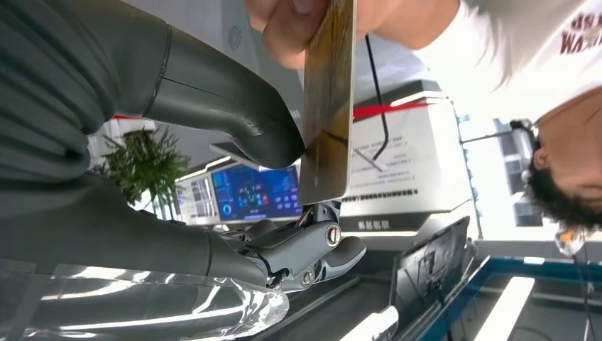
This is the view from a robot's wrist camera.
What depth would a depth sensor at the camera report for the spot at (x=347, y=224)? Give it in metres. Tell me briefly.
7.24 m from the camera.

